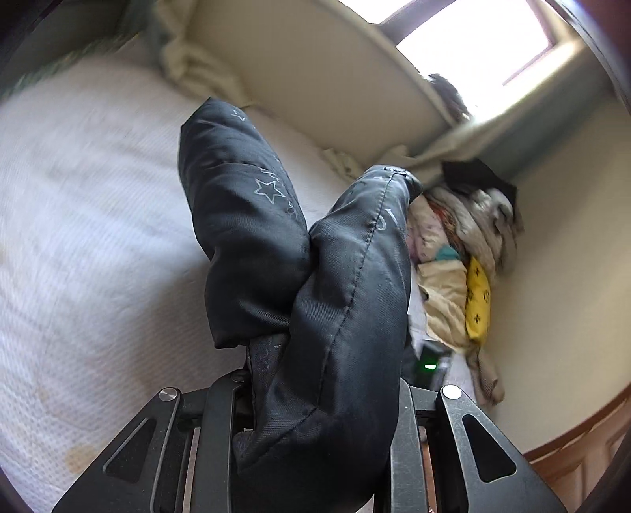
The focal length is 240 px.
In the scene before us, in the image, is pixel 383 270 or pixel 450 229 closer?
pixel 383 270

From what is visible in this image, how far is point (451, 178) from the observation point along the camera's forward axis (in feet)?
2.545

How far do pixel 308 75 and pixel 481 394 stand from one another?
1.284 meters

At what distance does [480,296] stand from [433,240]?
29.4cm

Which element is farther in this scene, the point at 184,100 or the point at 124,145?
the point at 184,100

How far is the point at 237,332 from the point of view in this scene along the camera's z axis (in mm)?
81

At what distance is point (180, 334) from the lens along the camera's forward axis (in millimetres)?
214

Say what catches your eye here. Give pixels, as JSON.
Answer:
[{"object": "bed", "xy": [99, 237]}]

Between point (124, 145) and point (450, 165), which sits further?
point (450, 165)

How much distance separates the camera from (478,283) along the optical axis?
76.5cm

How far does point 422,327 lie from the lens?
2.026 ft

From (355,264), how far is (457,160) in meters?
1.013

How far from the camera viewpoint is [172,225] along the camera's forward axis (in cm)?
27.7

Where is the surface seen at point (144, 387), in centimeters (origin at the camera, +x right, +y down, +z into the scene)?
(-14.6, 10.6, 15.9)

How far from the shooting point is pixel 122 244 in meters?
0.212

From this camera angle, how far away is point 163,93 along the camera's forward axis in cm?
40.3

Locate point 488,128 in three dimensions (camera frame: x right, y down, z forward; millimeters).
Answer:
(736, -575, 667)

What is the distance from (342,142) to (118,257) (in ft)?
3.059
